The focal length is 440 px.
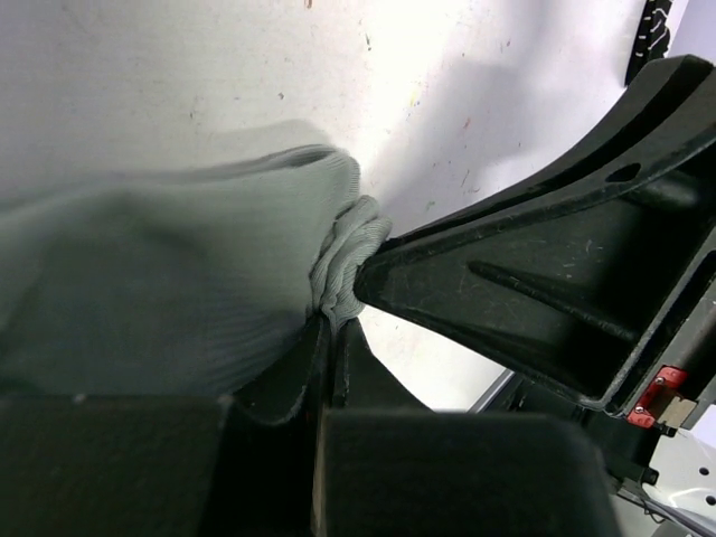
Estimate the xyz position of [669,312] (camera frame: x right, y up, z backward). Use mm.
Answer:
(83, -11, -115)

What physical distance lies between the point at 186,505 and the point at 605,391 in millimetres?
121

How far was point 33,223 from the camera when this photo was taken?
7.6 cm

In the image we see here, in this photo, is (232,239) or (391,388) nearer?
(391,388)

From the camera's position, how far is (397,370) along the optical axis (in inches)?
9.13

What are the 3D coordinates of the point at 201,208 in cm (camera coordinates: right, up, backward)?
(-3.6, 1.5, -10.3)

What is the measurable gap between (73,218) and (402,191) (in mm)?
115

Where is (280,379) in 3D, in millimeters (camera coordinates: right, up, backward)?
(-15, -22, -89)

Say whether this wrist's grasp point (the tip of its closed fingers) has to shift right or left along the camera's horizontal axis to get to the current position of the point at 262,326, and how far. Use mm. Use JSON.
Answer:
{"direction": "left", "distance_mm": 23}

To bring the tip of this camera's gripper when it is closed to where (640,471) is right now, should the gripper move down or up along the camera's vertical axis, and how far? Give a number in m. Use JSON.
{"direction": "down", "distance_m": 0.161}

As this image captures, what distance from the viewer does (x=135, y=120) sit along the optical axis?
0.278ft

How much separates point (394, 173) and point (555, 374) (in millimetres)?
86

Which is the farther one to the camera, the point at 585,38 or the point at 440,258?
the point at 585,38

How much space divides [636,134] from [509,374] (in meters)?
0.37

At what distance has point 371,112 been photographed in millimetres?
139

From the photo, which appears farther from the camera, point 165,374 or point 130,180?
point 165,374

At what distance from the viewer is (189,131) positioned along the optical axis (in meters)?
0.09

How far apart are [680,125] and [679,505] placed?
0.40 meters

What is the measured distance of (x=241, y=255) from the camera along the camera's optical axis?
11.8 cm

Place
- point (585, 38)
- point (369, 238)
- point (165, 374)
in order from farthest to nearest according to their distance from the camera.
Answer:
1. point (585, 38)
2. point (369, 238)
3. point (165, 374)

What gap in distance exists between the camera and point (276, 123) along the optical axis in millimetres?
111

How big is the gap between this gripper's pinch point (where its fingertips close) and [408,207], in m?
0.06

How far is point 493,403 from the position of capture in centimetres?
43.7

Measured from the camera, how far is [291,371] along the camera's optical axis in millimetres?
93

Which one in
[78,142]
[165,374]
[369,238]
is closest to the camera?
[78,142]

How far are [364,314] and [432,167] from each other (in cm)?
6.7

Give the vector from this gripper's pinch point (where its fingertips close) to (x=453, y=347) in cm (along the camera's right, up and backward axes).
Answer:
(7.0, -3.2, -13.9)
